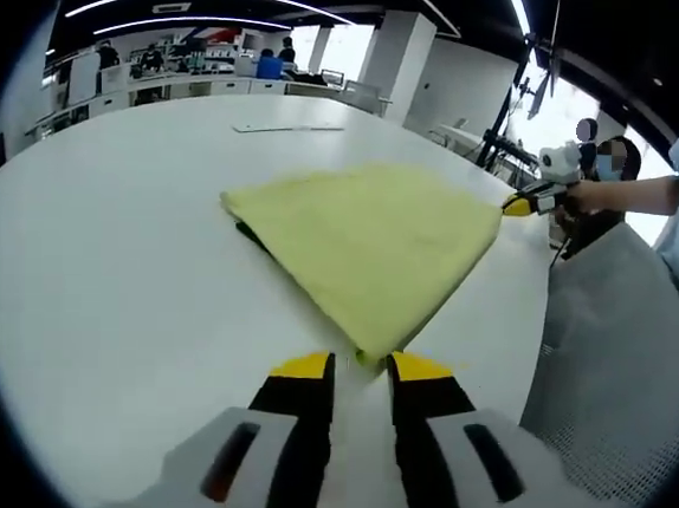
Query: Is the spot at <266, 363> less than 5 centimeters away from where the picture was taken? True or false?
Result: false
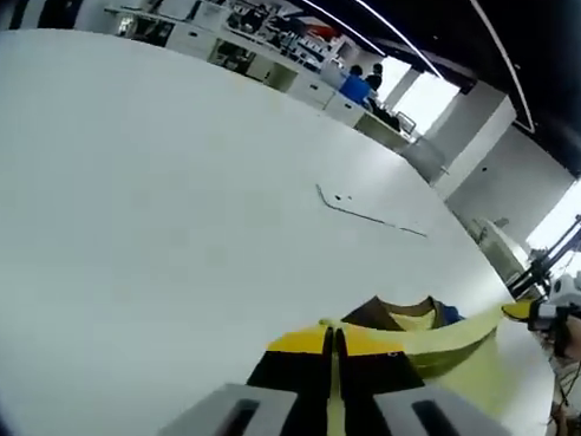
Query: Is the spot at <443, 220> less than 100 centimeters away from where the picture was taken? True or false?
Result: true
